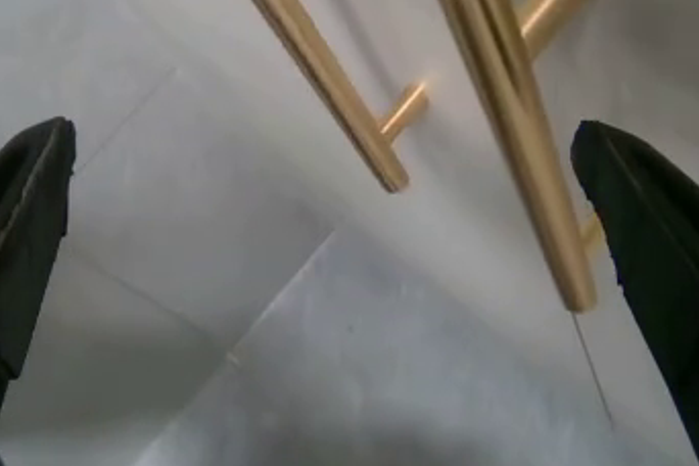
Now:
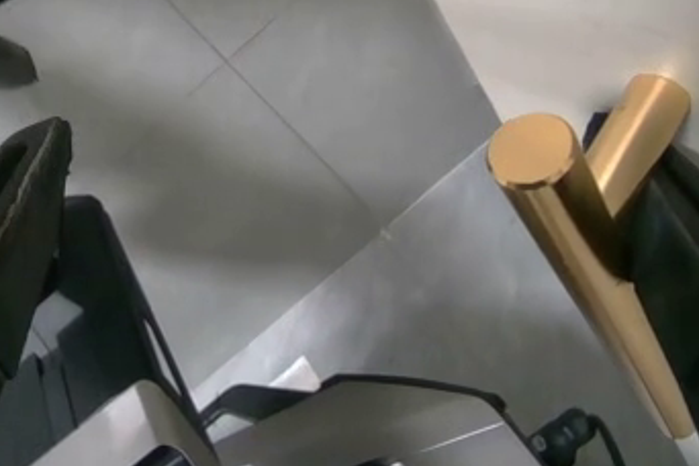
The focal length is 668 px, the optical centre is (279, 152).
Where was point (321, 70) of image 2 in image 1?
[137, 213]
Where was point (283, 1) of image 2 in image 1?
[85, 153]
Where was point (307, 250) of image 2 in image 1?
[153, 391]
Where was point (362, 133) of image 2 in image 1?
[191, 266]
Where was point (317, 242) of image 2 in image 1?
[162, 381]
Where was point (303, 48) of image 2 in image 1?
[114, 194]
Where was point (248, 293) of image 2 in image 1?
[94, 449]
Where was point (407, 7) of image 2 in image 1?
[215, 140]
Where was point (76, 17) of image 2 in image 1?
out of view
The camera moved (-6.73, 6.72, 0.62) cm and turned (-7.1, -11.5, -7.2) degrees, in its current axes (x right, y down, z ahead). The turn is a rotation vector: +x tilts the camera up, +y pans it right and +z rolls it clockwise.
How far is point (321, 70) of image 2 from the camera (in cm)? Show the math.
In image 1: (137, 213)
Lens distortion: small
Without the rotation = (137, 213) rotated by (7.1, 11.5, 7.2) degrees = (272, 120)
Parallax in y = 120 − 70 = 50 px
Pixels from centre = 120 − 152 = -32 px
Depth = (focal length × move down − pixels from centre × move ahead) / parallax = (668 × 6.72 − (-32) × 0.62) / 50 = (4488.96 − (-19.84)) / 50 = 4508.8 / 50 = 90.2 cm
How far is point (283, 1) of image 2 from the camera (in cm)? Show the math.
In image 1: (85, 153)
Lens distortion: small
Without the rotation = (85, 153) rotated by (7.1, 11.5, 7.2) degrees = (229, 56)
Parallax in y = 56 − 1 = 55 px
Pixels from centre = 56 − 152 = -96 px
Depth = (focal length × move down − pixels from centre × move ahead) / parallax = (668 × 6.72 − (-96) × 0.62) / 55 = (4488.96 − (-59.52)) / 55 = 4548.48 / 55 = 82.7 cm
